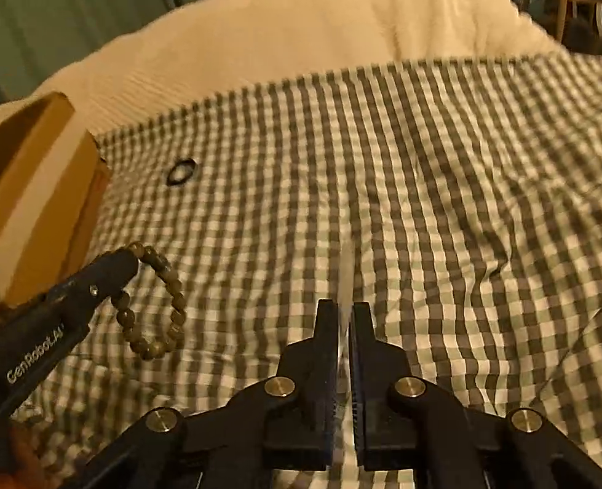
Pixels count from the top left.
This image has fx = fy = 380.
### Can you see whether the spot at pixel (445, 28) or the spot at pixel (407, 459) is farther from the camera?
The spot at pixel (445, 28)

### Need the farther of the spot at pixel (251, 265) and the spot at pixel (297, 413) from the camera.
The spot at pixel (251, 265)

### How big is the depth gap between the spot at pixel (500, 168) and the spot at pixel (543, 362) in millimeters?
101 mm

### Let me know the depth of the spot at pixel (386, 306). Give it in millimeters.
247 mm

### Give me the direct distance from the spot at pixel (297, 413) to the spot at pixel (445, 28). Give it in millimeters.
511 mm

